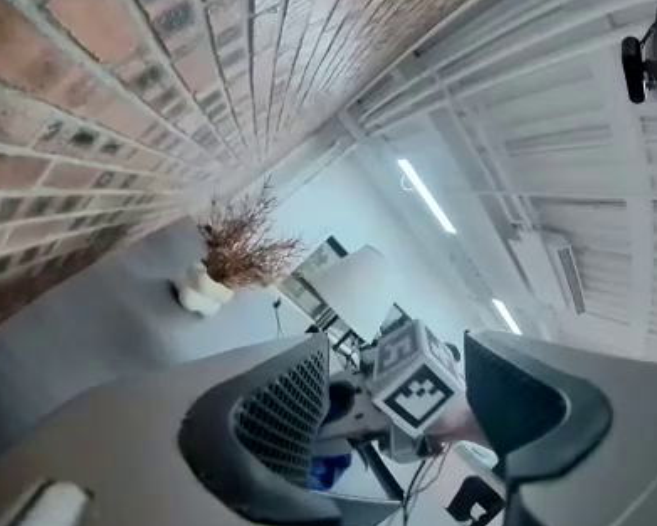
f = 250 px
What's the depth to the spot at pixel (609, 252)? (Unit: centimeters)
roughly 165.7 cm
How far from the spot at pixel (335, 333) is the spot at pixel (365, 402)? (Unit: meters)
roughly 3.832 m
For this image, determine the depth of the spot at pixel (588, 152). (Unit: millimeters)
roughly 1177 mm
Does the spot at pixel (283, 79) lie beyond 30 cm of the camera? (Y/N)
Y
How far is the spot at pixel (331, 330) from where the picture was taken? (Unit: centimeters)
roughly 400.2 cm
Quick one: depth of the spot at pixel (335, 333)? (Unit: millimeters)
roughly 3979 mm
